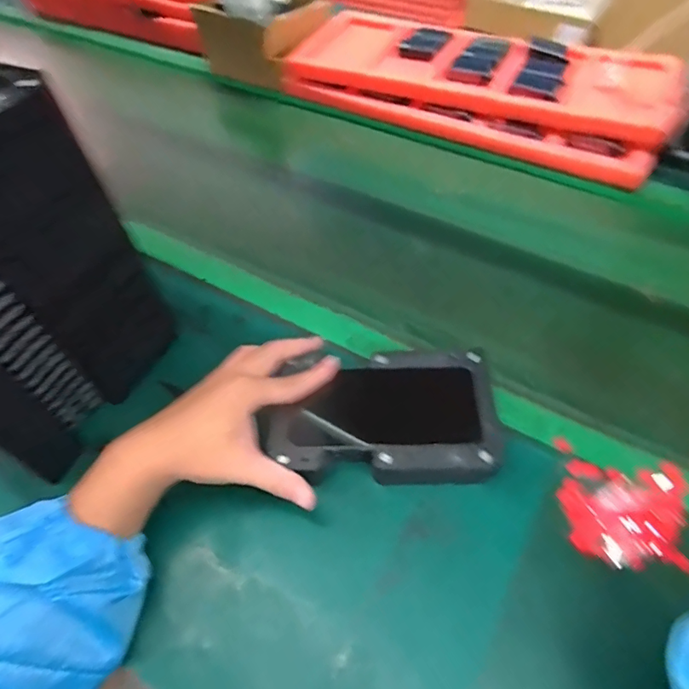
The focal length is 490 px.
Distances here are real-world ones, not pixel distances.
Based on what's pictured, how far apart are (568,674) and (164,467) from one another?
31.3cm

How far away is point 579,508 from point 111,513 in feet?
1.16

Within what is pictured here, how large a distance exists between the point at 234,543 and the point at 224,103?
2.593 feet

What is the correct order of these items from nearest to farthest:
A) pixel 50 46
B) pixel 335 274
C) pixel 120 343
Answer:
pixel 120 343, pixel 335 274, pixel 50 46

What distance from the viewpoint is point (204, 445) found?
363 mm

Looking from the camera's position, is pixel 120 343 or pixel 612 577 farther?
pixel 120 343

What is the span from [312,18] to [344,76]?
0.14m

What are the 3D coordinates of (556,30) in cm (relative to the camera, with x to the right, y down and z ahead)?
(61.3, -90.9, 139.6)

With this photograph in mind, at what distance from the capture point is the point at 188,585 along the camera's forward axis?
372 millimetres

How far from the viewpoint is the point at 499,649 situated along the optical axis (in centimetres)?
35.7

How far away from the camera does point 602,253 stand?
595 mm

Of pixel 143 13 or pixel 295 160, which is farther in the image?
pixel 143 13

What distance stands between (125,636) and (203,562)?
6.7 centimetres

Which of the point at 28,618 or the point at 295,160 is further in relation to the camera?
the point at 295,160

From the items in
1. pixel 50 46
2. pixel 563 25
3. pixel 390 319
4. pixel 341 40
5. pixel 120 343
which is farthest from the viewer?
pixel 563 25

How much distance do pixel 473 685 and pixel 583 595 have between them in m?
0.10

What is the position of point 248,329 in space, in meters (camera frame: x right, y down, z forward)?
(-0.103, -0.017, 0.525)

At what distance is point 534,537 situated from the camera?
38.6 cm

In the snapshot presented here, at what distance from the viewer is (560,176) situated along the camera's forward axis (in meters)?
0.66

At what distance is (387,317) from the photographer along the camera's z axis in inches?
22.52

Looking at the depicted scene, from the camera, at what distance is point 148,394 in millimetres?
489

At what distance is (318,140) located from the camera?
0.79 meters

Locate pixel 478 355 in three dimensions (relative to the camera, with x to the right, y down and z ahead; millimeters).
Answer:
(120, 10, 441)
